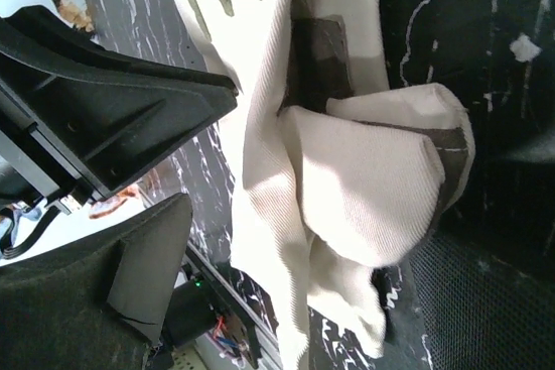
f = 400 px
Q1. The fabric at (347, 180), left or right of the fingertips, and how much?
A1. 15 millimeters right.

